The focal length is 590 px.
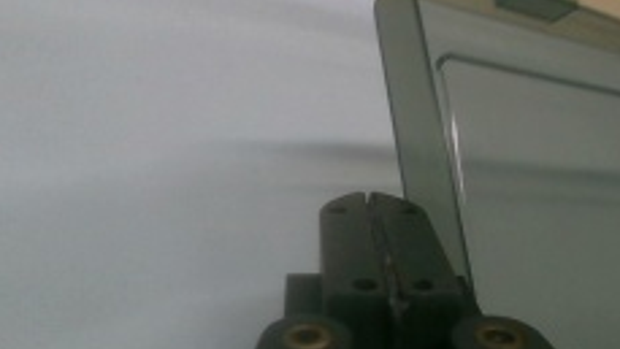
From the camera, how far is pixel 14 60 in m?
0.13

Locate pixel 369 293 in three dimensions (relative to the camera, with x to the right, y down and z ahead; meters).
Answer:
(0.008, 0.016, 0.079)

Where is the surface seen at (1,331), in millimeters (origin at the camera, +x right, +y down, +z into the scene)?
(-53, 27, 100)

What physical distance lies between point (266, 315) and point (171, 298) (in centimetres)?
2.1

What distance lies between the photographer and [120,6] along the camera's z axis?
0.15m

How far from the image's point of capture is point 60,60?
13.2 cm

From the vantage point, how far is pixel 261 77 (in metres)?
0.16

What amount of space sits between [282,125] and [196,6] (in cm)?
4.0

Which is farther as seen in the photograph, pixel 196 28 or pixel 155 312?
pixel 196 28

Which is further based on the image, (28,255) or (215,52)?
(215,52)

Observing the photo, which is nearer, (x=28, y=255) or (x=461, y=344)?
(x=461, y=344)

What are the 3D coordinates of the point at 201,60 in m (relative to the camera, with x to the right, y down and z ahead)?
(-0.028, -0.029, 0.152)

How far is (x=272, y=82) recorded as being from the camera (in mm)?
161

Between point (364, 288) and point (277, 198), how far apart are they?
0.06 m

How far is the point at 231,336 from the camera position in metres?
0.12

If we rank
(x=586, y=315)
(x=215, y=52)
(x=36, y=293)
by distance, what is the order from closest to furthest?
1. (x=36, y=293)
2. (x=586, y=315)
3. (x=215, y=52)

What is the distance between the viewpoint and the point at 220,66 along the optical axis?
0.506 ft

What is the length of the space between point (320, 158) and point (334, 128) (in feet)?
0.04

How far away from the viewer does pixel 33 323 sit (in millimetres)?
103

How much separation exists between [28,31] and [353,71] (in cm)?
8.9

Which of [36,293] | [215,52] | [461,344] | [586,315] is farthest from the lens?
[215,52]

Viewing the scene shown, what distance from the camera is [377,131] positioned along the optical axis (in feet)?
0.57

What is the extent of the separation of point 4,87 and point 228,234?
0.182 feet
